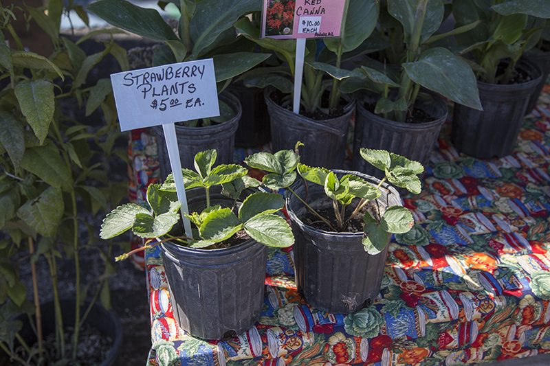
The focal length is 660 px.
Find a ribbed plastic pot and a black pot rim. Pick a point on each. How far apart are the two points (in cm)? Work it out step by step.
Ribbed plastic pot: pixel (215, 281), depth ≈ 87.4 cm
Black pot rim: pixel (334, 233), depth ≈ 88.5 cm
Difference across the image ≈ 17.1 cm
Depth difference = 88.5 - 87.4 = 1.1 cm
Total distance = √(difference across the image² + depth difference²) = √(17.1² + 1.1²) = 17.1 cm
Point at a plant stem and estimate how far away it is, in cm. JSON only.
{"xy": [36, 296], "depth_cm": 127.3}
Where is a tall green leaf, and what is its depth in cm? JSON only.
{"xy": [445, 76], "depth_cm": 105.4}
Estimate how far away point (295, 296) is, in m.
1.007
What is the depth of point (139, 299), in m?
1.673
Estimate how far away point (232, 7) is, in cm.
109.0
